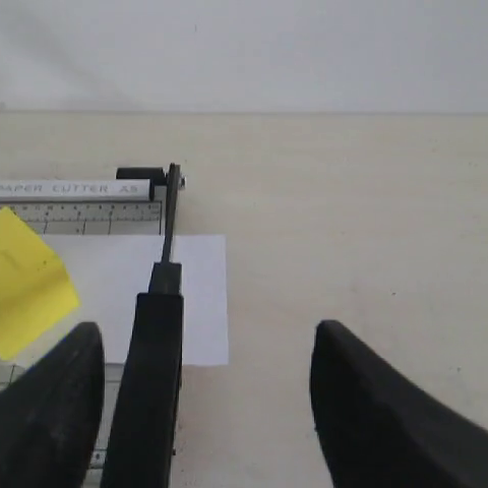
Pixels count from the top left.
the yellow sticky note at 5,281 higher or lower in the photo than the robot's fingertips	higher
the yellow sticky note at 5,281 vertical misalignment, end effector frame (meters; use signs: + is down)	0.067
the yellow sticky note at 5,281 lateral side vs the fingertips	left
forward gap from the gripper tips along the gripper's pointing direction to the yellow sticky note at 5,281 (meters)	0.172
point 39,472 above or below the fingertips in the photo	below
